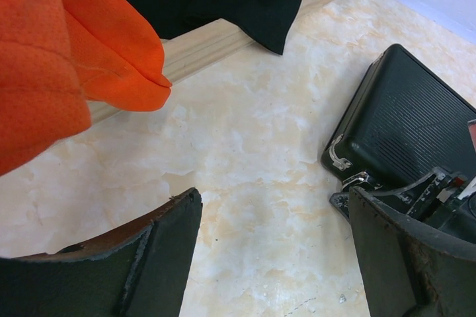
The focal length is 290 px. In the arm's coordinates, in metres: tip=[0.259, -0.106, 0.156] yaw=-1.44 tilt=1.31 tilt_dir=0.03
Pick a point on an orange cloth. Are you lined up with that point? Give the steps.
Orange cloth: at (95, 37)
Going straight down, the gripper lands at: (218, 236)
Error right in the image ≈ -0.093 m
Error up in the image ≈ 0.058 m
Image right, in the arm's axes = (cos(yaw), sin(yaw)) = (cos(-1.44), sin(-1.44)) = (0.130, -0.991)
Image up, in the arm's axes = (-sin(yaw), cos(yaw)) = (0.991, 0.130)
Move = error right * image right + error up * image up = -0.093 * (0.130, -0.991) + 0.058 * (0.991, 0.130) = (0.045, 0.100) m
Goal = tip + move = (0.259, -0.106) + (0.045, 0.100) = (0.304, -0.006) m
Distance to move = sqrt(0.045^2 + 0.100^2) = 0.110 m
Lined up (within 0.02 m)? 0.110 >= 0.02, so no
